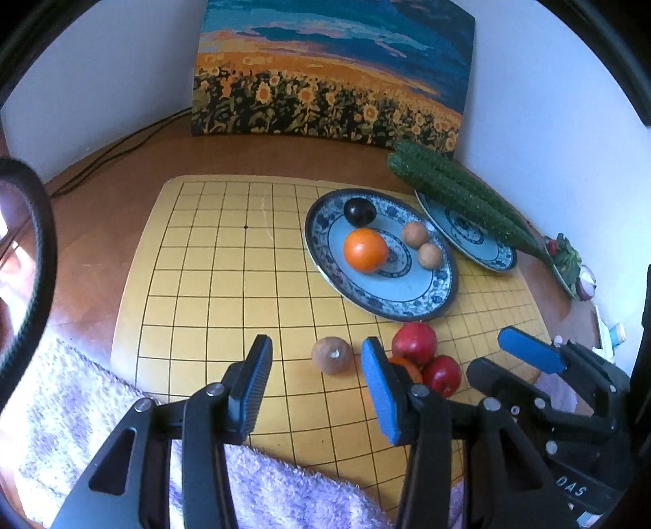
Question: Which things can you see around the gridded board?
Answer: Plates, fruit, long green vegetables, a painting, fluffy cloth, gripper arms

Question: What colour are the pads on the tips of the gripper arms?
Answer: The pads on the tips are blue.

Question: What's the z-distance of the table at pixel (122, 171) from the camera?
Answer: That's 22.1 cm.

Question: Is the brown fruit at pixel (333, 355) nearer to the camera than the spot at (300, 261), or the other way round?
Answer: That would be the brown fruit at pixel (333, 355).

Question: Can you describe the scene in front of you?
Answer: A wooden board marked with a dark grid sits on a brown surface, with patterned blue plates and assorted fruit and vegetables on and around it. A painting of a flower field leans at the back, and a fluffy pale cloth lies at the front. Black gripper arms with blue tips reach in from the bottom and right.

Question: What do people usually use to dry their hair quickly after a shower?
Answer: A hairdryer

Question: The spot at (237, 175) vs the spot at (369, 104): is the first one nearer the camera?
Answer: Yep

